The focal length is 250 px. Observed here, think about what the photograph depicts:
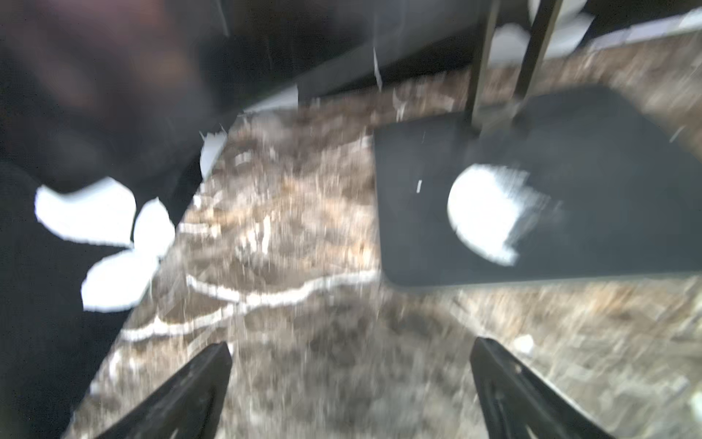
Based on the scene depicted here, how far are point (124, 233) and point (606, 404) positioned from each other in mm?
458

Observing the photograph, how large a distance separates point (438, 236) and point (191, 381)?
182 mm

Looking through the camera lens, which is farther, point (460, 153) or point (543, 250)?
point (460, 153)

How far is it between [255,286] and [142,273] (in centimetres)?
15.2

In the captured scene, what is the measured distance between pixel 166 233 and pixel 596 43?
0.594 metres

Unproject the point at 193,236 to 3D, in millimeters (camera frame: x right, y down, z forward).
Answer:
(-180, 25, 292)

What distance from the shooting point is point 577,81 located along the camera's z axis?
282mm

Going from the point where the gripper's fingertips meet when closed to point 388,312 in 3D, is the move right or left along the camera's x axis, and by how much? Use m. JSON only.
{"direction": "right", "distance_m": 0.032}

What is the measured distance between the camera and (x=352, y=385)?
16.6cm

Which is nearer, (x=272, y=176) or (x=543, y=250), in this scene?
(x=543, y=250)

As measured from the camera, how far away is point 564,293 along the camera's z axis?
0.551 feet

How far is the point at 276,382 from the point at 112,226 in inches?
11.38

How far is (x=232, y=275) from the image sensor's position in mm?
244

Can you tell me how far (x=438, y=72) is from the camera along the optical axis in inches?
14.60

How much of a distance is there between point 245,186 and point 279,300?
0.168 metres

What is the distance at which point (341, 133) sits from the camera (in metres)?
0.342

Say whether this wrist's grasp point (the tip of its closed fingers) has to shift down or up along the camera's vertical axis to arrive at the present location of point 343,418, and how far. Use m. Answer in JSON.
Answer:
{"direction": "down", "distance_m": 0.072}

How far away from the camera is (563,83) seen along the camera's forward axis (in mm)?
286

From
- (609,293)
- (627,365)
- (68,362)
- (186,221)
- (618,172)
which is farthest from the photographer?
(186,221)

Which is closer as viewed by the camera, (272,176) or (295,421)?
(295,421)

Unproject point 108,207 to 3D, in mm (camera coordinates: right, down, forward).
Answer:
(-300, -7, 309)

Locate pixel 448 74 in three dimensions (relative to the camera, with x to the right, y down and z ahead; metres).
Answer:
(0.151, -0.191, 0.360)

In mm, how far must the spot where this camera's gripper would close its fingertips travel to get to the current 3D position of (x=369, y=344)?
93

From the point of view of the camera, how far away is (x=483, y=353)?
0.299ft

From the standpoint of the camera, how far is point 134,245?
0.990 ft

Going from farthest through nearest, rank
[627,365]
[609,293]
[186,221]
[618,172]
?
1. [186,221]
2. [618,172]
3. [609,293]
4. [627,365]

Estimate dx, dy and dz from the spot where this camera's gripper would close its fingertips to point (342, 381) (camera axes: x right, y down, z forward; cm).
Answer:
(-0.3, 5.7, 7.4)
